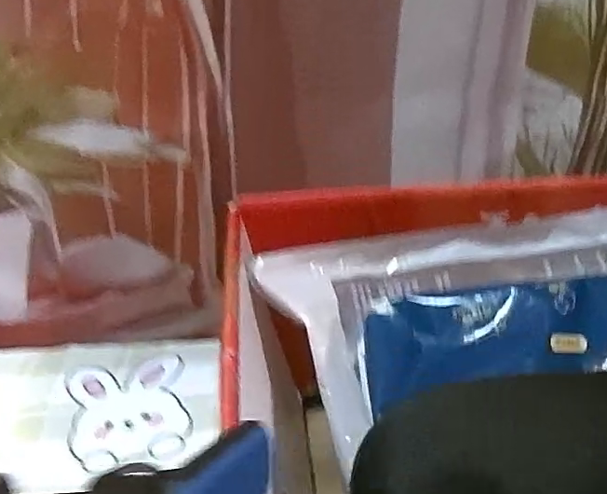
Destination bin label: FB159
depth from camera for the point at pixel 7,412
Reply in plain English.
Seen from the camera, the point at pixel 7,412 lies at a depth of 14.4 inches.

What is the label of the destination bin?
FB159

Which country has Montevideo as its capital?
Uruguay

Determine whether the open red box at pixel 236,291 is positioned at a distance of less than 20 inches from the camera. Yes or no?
yes

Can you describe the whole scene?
An open red box holds something blue wrapped in clear plastic, and a pale surface with a cartoon bunny is at its left. Behind them is a reddish and pale backdrop with a blurry printed or painted scene. Dark and blue parts, probably of the gripper, poke in along the bottom edge.

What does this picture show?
It shows an open red box holding a blue item in clear plastic packaging, with a white bunny drawing on a pale surface to its left.

